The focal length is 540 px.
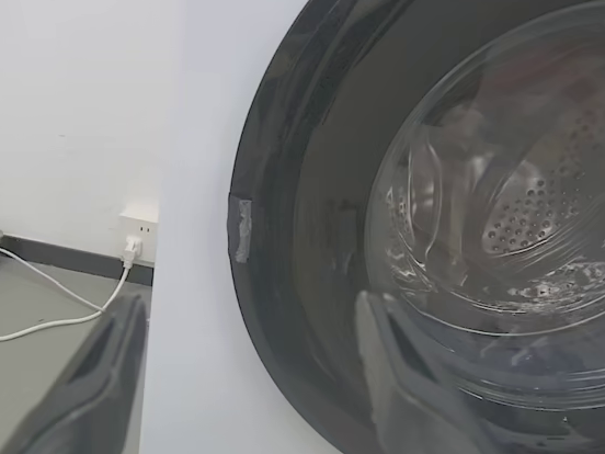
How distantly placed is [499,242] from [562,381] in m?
0.13

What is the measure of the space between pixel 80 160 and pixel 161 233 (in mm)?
726

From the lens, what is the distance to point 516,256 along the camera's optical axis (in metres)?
0.46

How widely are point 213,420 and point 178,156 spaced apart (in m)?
0.26

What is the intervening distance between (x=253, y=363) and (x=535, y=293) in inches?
9.84

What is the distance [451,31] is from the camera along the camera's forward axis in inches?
13.72

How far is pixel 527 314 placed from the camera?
1.568ft

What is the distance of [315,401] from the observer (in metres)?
0.44

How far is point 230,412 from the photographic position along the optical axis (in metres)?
0.49

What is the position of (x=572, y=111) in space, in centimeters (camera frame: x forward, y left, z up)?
(40.9, -19.5, 8.3)

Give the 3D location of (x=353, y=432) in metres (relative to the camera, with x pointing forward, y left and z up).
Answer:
(0.443, -0.043, -0.172)

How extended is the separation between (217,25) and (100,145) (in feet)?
2.47

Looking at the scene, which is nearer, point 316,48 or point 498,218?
point 316,48

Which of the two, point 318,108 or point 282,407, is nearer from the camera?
point 318,108

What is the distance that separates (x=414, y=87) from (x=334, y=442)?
0.943 ft

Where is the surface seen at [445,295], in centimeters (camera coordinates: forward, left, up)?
(47.8, -12.4, -6.0)

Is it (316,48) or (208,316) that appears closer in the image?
(316,48)

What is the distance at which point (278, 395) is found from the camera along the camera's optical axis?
47.7cm

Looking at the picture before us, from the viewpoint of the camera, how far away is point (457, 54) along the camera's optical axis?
358 millimetres

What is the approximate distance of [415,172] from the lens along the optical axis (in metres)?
0.43

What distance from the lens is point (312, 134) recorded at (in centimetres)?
37.1
